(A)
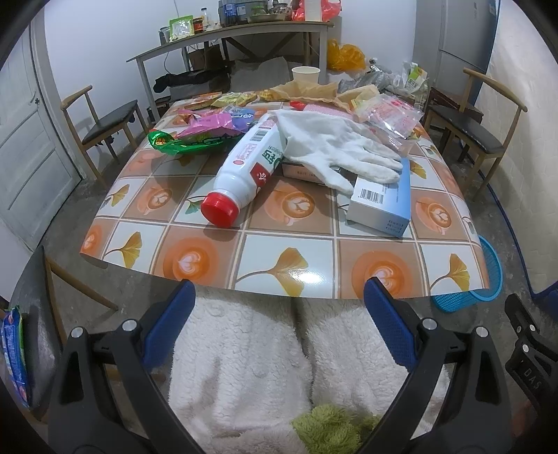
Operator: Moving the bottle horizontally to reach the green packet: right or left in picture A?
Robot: left
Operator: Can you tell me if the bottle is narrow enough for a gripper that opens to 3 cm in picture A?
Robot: nope
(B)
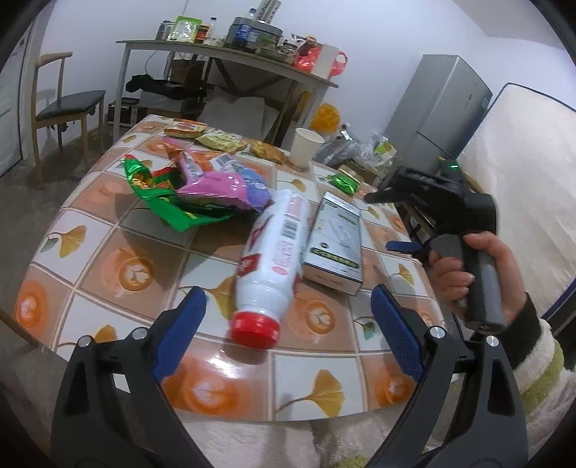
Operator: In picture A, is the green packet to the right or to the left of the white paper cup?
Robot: left
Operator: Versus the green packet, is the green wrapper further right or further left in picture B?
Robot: right
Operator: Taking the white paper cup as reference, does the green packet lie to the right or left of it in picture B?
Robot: left
